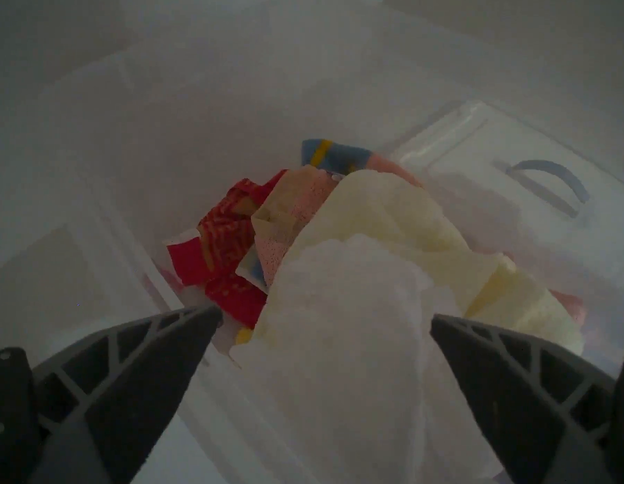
front-most of the surface at (257, 144), the surface at (112, 263): surface at (112, 263)
Distance (the surface at (143, 390), the surface at (214, 21)) (cm): 47
the surface at (143, 390) distance to camera (cm): 8
nearest to cam (the surface at (8, 291)|the surface at (593, 195)): surface at (8, 291)
